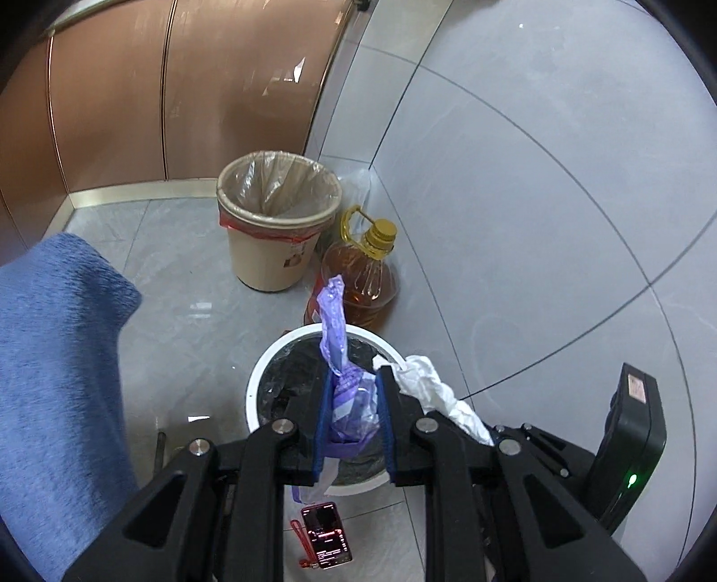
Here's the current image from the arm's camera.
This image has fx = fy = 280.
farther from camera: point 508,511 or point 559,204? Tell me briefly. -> point 559,204
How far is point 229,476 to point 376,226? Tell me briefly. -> It's about 41.2 centimeters.
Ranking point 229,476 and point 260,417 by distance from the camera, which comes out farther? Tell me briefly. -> The farther one is point 260,417.
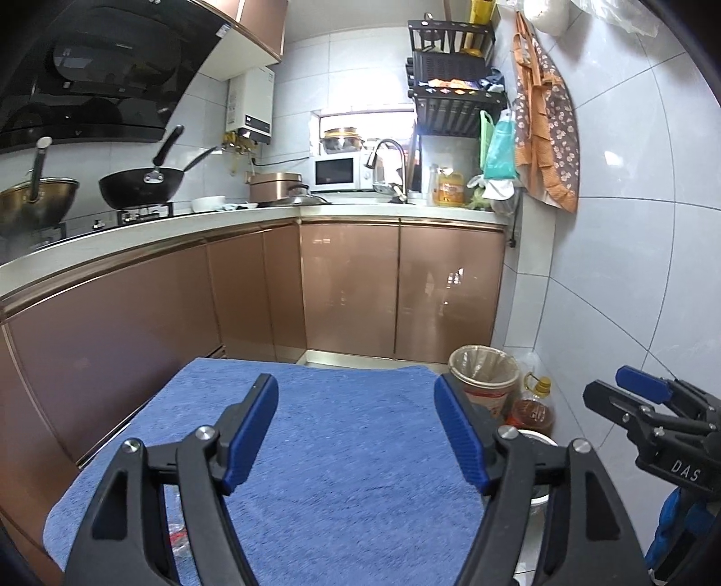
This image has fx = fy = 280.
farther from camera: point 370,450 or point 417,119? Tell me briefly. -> point 417,119
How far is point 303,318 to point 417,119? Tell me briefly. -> It's about 119.9 centimeters.
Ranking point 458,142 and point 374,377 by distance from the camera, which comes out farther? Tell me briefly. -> The farther one is point 458,142.
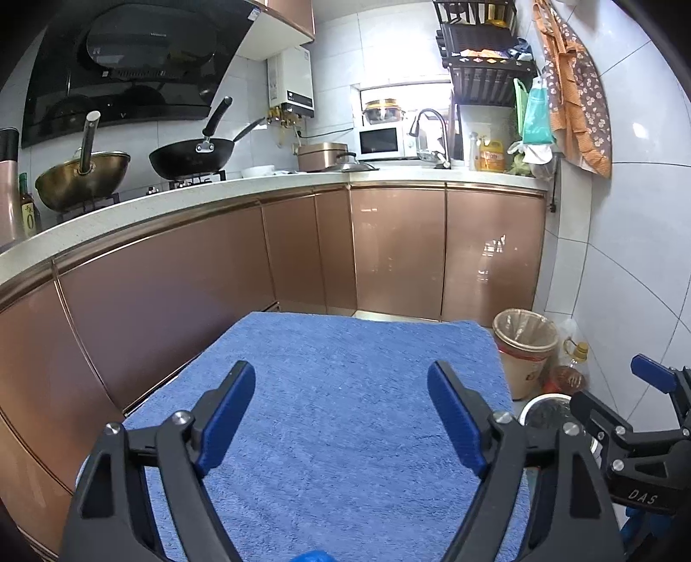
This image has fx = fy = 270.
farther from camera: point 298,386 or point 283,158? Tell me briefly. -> point 283,158
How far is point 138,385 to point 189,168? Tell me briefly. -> It's about 65.5 centimeters.
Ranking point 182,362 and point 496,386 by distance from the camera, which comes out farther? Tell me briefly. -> The farther one is point 182,362.
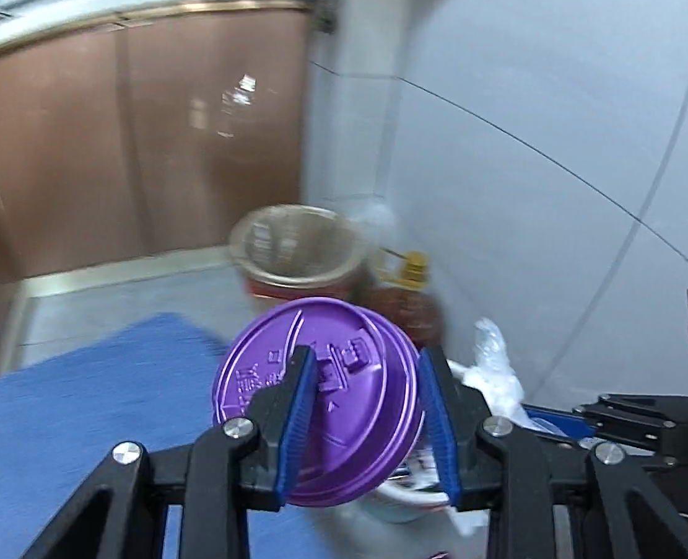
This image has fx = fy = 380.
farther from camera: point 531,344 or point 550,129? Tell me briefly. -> point 531,344
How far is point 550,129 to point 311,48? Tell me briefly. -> It's about 62.4 centimeters.
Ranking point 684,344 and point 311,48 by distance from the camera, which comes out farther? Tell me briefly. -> The farther one is point 311,48.
